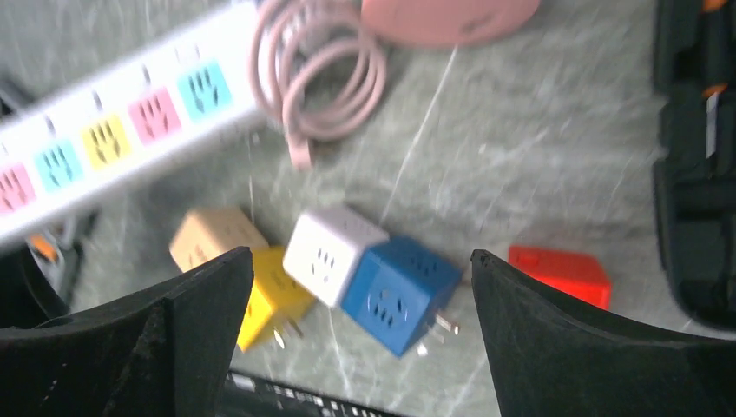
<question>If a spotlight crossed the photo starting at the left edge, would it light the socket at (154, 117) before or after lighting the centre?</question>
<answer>before</answer>
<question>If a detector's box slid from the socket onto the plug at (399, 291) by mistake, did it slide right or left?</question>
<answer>right</answer>
